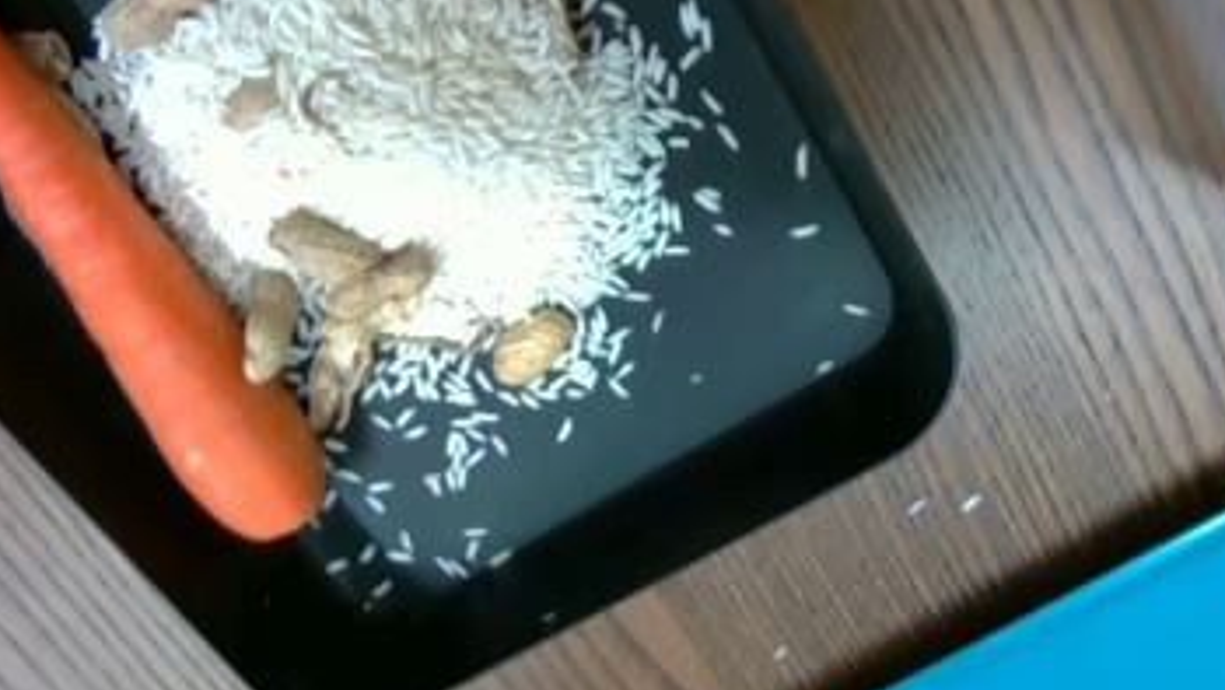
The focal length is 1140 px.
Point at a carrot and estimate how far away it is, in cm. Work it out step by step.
Pixel: (225, 425)
Endpoints: (56, 272), (143, 207)
Apparent span = √((143 - 56)² + (272 - 207)²) = 109 px
Actual span ≈ 2.3 cm
Depth = focal length · actual span / apparent span = 1140 · 2.3 / 109 = 24.1 cm
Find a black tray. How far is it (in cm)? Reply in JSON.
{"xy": [785, 387], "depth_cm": 27.8}
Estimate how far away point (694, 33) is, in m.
0.242
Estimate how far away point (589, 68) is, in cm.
24.3
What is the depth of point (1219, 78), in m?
0.246
